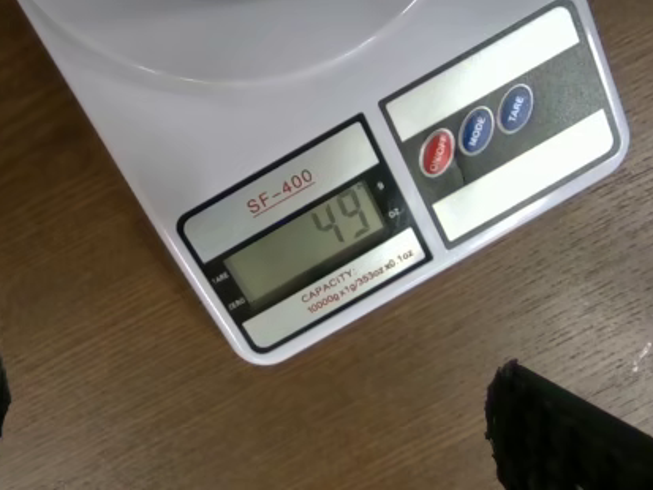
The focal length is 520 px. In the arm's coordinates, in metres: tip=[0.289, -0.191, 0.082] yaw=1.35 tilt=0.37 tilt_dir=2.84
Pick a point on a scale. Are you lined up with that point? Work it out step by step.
Scale: pixel (348, 119)
Where the gripper would land: (246, 291)
Error right in the image: about 0.031 m
Error up in the image: about 0.055 m
Image right, in the arm's axes = (cos(yaw), sin(yaw)) = (cos(1.35), sin(1.35)) = (0.219, 0.976)
Image up, in the arm's axes = (-sin(yaw), cos(yaw)) = (-0.976, 0.219)
Move = error right * image right + error up * image up = 0.031 * (0.219, 0.976) + 0.055 * (-0.976, 0.219) = (-0.047, 0.042) m
Goal = tip + move = (0.289, -0.191) + (-0.047, 0.042) = (0.242, -0.149) m
Length of the move = sqrt((-0.047)^2 + 0.042^2) = 0.063 m
Lined up (within 0.02 m)? 0.063 >= 0.02, so no
